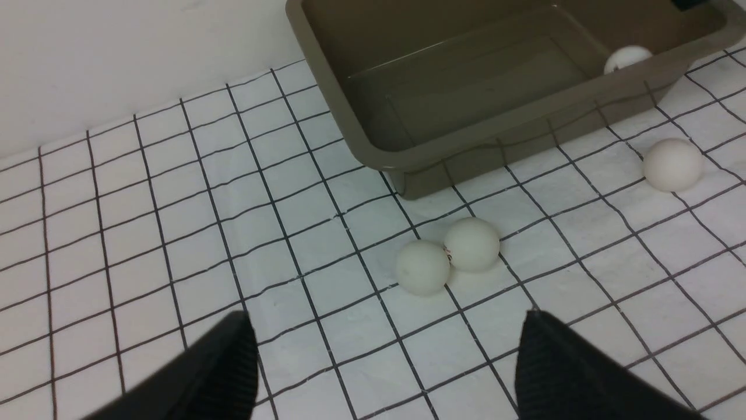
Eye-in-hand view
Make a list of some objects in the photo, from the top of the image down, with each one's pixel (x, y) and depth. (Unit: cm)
white ball: [628, 55], 42.7 cm
brown plastic bin: [432, 95], 49.7 cm
white ball: [671, 164], 39.2 cm
white ball: [471, 244], 36.7 cm
white ball: [422, 267], 36.0 cm

